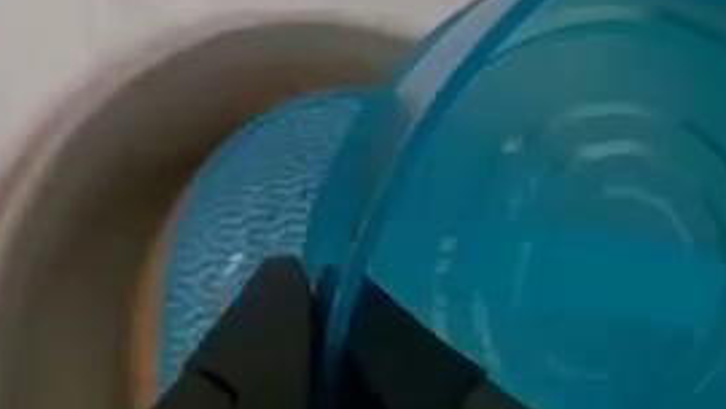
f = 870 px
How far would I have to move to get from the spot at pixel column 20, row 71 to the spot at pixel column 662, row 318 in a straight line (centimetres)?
Approximately 21.9 cm.
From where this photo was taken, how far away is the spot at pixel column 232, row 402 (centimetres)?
Approximately 6.9 cm.
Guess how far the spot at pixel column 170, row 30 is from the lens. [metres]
Approximately 0.309 m.
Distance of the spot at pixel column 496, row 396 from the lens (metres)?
Approximately 0.074 m.
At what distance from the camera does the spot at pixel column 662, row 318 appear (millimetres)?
Approximately 150 mm.
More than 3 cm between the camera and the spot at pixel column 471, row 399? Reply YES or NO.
YES.
